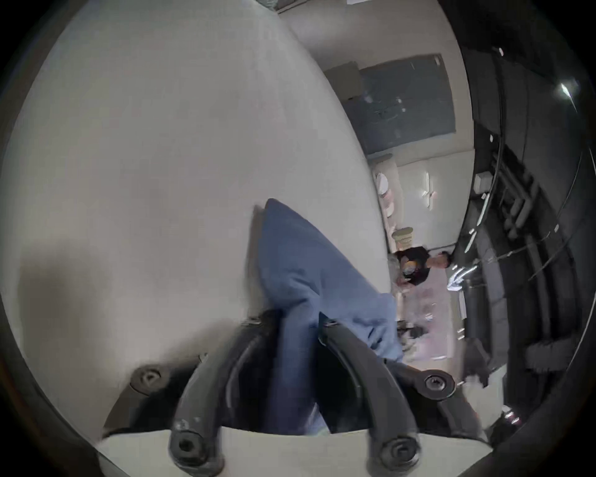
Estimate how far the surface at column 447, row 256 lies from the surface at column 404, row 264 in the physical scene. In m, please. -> 0.541
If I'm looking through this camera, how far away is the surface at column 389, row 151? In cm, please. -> 264.2
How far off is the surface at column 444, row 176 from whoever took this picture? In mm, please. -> 2696
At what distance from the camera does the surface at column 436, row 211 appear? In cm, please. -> 347.6
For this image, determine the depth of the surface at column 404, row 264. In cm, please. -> 162.4
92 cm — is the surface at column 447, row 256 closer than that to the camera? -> nope
